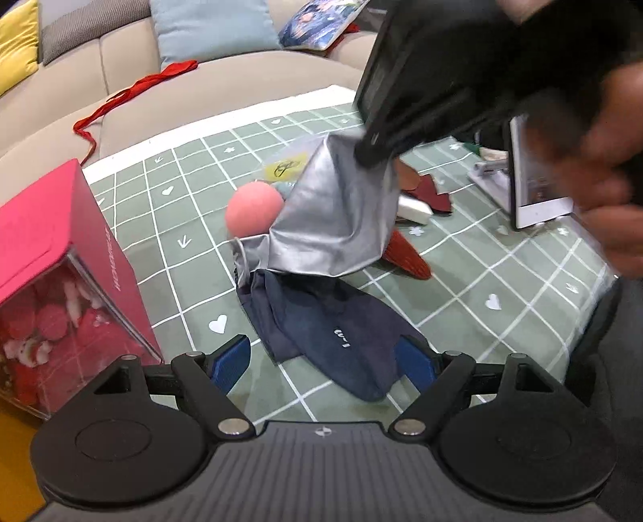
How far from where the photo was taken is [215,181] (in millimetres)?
311

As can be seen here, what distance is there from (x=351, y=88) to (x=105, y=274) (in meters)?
0.67

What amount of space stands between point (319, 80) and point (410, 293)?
23.44 inches

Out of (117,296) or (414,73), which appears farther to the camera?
(117,296)

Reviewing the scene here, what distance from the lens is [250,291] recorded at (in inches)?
8.28

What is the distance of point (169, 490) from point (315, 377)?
0.14m

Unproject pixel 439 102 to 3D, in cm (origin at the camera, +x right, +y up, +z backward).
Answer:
(4.1, 5.8, -8.8)

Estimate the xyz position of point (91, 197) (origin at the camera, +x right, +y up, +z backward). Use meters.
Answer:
(-0.159, 0.048, -0.158)

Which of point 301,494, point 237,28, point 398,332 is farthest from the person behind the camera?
point 237,28

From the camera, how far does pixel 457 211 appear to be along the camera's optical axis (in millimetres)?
286

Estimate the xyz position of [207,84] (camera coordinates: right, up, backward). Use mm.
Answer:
(-266, 428, -570)

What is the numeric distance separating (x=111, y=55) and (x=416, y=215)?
116.5 centimetres

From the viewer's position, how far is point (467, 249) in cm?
25.0

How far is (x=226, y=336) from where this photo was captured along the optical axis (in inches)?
7.58

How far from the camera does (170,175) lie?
32.4cm

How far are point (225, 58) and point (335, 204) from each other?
932 mm

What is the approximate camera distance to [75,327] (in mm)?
114

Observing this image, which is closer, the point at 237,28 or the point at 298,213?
the point at 298,213

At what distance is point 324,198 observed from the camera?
17.4cm

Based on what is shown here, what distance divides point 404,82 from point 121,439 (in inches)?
4.53

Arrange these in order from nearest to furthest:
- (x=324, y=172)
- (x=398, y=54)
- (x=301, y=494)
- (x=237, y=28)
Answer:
1. (x=301, y=494)
2. (x=398, y=54)
3. (x=324, y=172)
4. (x=237, y=28)

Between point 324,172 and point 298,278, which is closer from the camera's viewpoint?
point 324,172

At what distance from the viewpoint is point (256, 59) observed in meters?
0.73
